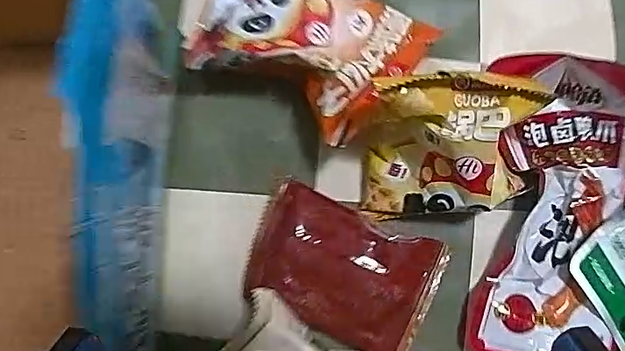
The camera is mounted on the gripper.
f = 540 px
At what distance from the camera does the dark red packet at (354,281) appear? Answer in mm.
272 millimeters
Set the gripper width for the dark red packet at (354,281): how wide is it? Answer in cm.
6.4 centimeters
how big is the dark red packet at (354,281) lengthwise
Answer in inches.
3.9 inches
